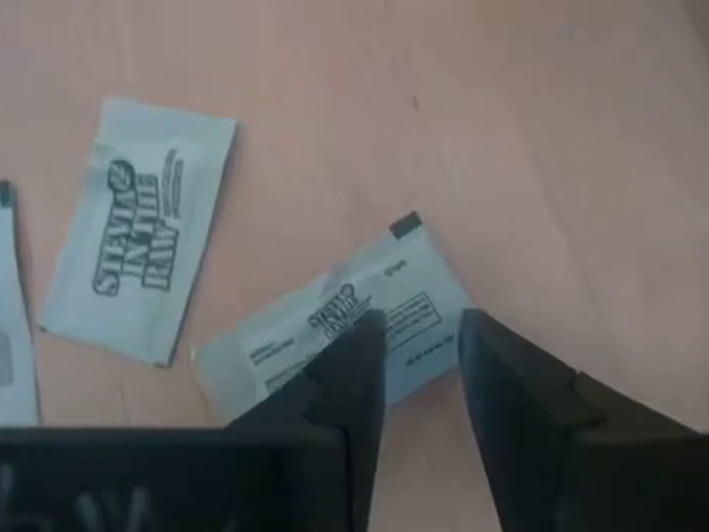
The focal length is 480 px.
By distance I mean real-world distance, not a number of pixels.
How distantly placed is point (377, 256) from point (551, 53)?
0.064 m

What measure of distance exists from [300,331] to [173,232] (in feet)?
0.129

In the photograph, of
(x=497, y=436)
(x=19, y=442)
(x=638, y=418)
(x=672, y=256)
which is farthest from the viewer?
(x=672, y=256)

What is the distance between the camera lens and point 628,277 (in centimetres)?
10.6

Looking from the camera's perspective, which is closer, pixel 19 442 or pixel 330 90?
pixel 19 442

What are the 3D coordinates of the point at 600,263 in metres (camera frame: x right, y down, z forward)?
(0.056, -0.001, 0.107)

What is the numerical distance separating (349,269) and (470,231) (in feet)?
0.097

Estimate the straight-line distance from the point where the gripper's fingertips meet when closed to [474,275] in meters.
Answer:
0.020

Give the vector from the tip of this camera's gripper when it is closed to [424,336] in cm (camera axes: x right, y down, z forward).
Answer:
(0.1, -0.3, 0.0)

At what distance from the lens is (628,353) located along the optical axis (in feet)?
0.342

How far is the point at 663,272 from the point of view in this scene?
10.5 cm

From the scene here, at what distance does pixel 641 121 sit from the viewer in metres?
0.109

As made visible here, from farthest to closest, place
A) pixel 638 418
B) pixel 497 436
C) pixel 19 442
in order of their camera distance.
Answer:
pixel 497 436
pixel 638 418
pixel 19 442

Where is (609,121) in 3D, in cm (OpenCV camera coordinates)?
(6.0, -3.4, 11.0)

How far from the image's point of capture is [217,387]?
11.3 cm

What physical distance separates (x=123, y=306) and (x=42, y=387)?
2.7cm

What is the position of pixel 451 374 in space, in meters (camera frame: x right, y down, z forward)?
(0.022, 0.025, 0.108)

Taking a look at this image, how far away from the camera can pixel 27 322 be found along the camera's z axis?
11.9 centimetres

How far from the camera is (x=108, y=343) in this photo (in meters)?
0.117

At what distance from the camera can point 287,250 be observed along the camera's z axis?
115 mm

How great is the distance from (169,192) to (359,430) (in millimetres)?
81

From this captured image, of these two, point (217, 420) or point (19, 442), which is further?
point (217, 420)

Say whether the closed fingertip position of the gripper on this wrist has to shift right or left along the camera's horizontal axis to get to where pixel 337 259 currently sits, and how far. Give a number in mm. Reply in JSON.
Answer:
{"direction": "left", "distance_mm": 19}

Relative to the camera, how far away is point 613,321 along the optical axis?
105mm

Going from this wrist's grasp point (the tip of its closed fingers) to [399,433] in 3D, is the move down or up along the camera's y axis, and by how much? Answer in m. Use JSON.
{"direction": "down", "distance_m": 0.019}

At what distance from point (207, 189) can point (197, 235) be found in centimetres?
1.1

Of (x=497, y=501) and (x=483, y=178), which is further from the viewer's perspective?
(x=483, y=178)
